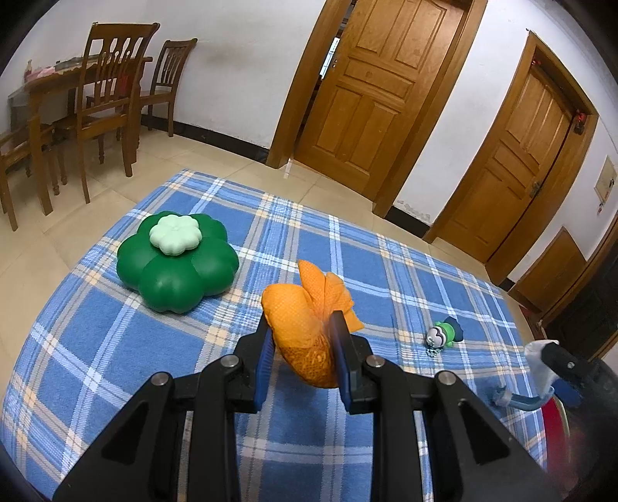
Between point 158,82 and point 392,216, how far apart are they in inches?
92.66

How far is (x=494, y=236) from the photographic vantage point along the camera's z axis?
1.701 metres

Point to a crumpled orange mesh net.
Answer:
(297,305)

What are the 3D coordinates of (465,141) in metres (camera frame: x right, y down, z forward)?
(1.060, -0.760, 1.179)

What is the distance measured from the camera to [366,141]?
1.644 m

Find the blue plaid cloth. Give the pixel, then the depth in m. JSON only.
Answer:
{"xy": [116, 367], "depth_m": 0.097}

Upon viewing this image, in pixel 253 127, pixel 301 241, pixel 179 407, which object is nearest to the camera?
pixel 179 407

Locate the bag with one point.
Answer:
(535, 348)

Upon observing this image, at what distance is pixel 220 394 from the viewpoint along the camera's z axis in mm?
58

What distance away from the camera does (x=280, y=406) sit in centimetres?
12.1

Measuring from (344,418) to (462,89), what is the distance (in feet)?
5.724

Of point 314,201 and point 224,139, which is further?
point 224,139

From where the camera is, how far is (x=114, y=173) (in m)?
1.094

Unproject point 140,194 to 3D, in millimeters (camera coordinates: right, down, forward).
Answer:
(-919, -341, 1051)

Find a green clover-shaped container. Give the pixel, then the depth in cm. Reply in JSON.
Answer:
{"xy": [178, 263], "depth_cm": 14.0}

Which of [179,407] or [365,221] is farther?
[365,221]

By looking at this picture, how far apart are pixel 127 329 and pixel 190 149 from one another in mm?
1893

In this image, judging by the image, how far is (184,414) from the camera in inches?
2.36

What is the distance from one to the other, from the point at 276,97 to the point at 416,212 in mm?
1312

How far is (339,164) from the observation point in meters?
1.829

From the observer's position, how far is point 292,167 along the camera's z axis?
185.2cm
